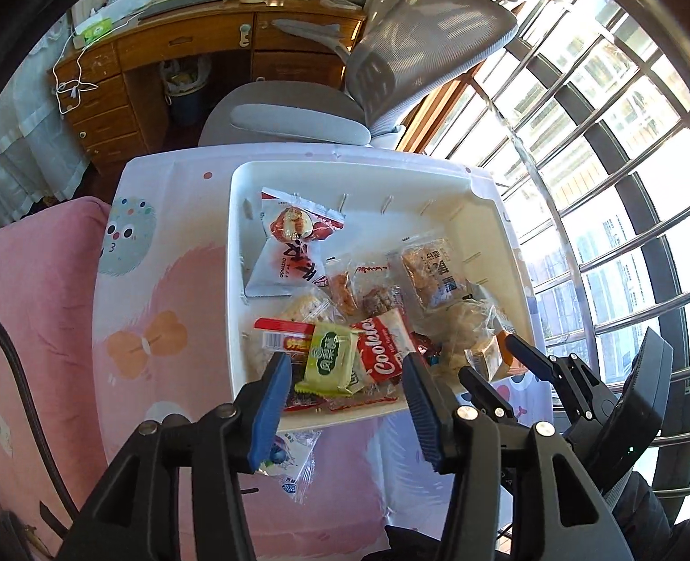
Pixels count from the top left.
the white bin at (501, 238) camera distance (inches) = 12
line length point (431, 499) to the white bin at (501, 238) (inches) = 13
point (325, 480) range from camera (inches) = 9
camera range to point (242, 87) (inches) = 26
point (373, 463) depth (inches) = 10
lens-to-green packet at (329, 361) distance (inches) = 9
